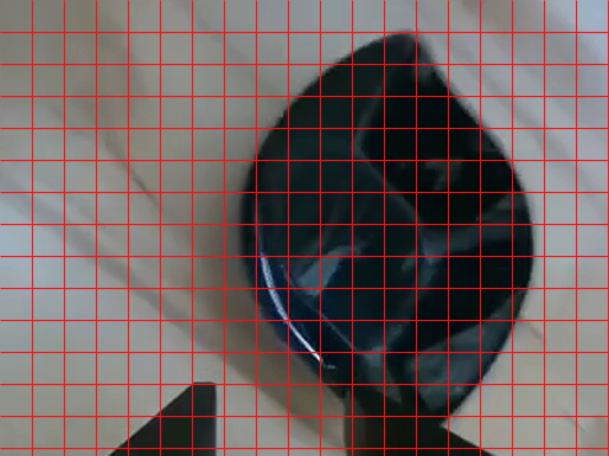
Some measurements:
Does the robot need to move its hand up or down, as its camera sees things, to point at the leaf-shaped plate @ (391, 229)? Up
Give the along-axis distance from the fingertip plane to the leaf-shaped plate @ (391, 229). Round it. Approximately 2 in
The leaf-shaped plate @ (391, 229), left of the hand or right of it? Right
